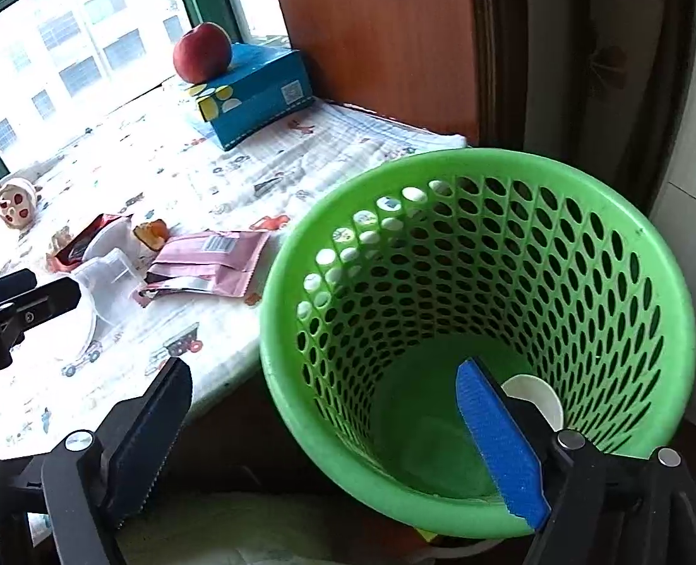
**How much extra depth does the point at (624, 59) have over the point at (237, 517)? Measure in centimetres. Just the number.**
7.0

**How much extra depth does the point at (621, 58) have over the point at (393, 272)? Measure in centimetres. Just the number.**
5.3

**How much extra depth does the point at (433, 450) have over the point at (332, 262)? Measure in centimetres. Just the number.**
7.8

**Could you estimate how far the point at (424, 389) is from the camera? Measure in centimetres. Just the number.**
40.5

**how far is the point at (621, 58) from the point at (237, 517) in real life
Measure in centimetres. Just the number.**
76.4

